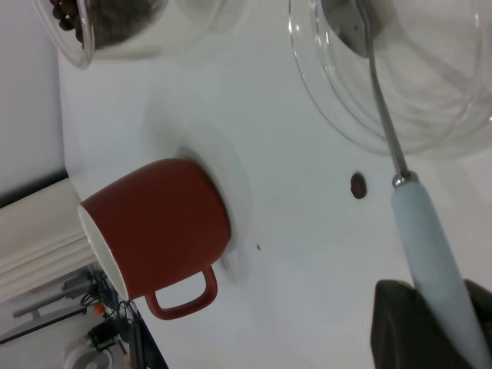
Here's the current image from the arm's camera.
Q1. teleop here, will the red cup fit between the pads at 20 cm open? (yes/no)
A1. Yes

Q2. nearer the camera? the lid or the pale blue handle
A2. pale blue handle

